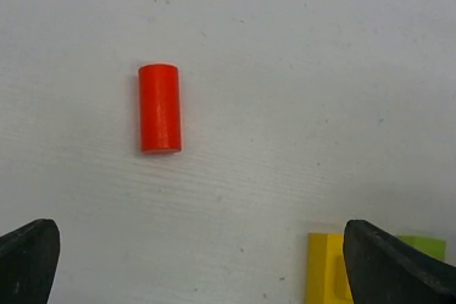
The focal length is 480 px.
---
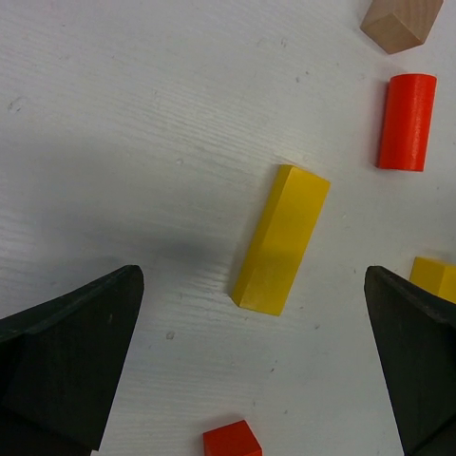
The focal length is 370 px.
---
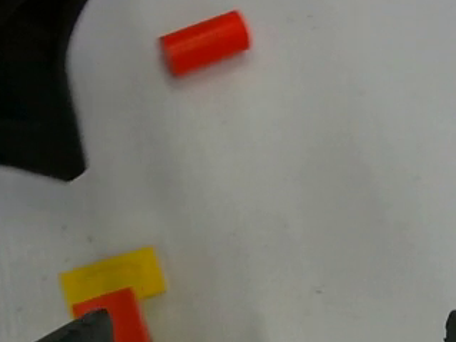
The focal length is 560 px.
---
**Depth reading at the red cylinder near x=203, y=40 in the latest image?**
32.5 cm

